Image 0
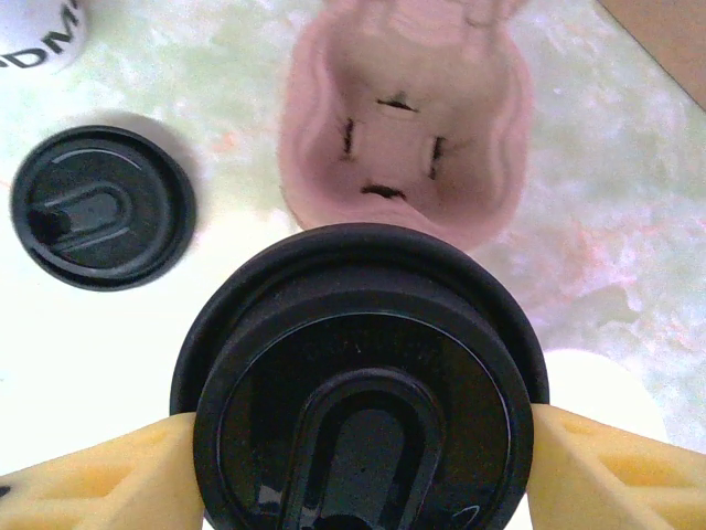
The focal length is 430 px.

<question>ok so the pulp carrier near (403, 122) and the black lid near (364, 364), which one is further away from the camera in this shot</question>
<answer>The pulp carrier, it's more distant.</answer>
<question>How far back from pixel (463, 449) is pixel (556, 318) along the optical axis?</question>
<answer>Pixel (556, 318) is 0.200 m farther back.</answer>
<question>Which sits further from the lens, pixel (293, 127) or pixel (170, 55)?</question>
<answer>My answer is pixel (170, 55).</answer>
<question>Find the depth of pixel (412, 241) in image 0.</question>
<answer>The depth is 0.094 m.</answer>
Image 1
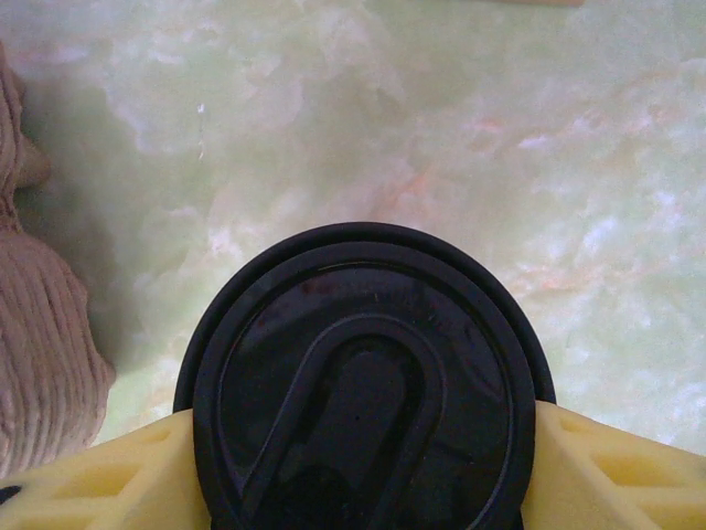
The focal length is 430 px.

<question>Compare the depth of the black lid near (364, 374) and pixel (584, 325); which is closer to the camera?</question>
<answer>The nearer one is the black lid near (364, 374).</answer>
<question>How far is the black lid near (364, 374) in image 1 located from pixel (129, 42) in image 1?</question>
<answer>0.224 m or so.</answer>
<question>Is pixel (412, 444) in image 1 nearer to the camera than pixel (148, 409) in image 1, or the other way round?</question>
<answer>Pixel (412, 444) in image 1 is closer to the camera.</answer>
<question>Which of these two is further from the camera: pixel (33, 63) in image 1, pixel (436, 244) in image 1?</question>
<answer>Pixel (33, 63) in image 1, it's more distant.</answer>
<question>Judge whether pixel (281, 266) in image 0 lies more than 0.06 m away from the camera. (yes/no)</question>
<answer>yes</answer>
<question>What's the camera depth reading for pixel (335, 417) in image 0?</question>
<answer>Estimated at 0.081 m.</answer>
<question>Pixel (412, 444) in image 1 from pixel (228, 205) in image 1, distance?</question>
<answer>Close to 0.166 m.</answer>
